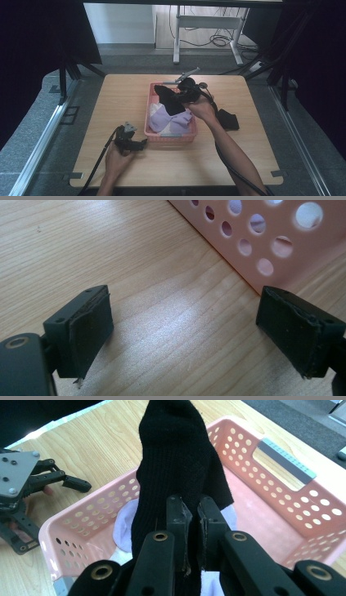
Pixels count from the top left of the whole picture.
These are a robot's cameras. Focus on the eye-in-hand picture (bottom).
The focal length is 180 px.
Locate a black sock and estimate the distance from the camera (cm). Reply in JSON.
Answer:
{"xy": [179, 461], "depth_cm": 10.9}

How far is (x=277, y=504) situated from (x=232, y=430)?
131 millimetres

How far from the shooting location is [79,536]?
242mm

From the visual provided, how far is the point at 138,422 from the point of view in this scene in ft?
1.230

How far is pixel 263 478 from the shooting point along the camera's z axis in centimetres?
26.5

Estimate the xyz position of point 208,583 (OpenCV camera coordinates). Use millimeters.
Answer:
(45, 107, 221)

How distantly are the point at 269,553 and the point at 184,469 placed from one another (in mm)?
215

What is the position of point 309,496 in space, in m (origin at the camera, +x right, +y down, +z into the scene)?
(0.171, -0.002, 0.220)

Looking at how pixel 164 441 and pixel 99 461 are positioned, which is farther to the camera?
pixel 99 461

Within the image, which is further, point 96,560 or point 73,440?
point 73,440

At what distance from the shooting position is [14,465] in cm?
18.7

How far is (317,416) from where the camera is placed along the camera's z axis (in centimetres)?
119.6

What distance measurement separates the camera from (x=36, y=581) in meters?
0.244

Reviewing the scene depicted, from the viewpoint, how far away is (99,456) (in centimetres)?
33.9

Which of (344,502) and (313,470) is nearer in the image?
(344,502)

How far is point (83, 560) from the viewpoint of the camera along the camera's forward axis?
0.734 feet

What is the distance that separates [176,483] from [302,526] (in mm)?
233

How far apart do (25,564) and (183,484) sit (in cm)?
28.5
